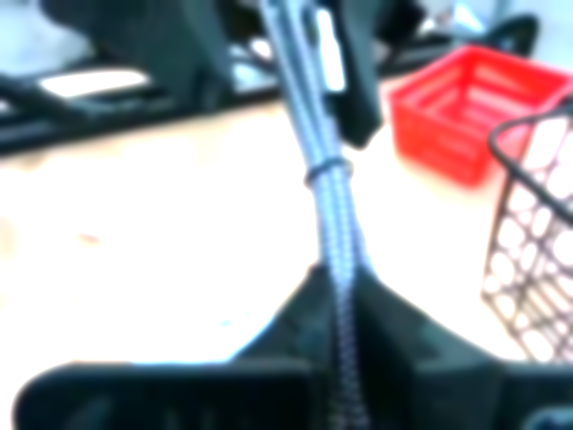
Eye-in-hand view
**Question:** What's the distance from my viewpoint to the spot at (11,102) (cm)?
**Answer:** 37.9

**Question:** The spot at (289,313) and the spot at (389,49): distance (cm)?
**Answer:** 14.9

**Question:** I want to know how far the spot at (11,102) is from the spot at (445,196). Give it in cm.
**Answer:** 41.5

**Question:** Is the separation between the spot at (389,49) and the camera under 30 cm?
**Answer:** yes

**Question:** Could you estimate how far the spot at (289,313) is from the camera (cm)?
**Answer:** 7.6

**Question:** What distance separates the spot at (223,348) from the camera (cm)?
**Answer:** 22.7

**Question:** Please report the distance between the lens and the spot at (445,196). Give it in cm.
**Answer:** 33.1

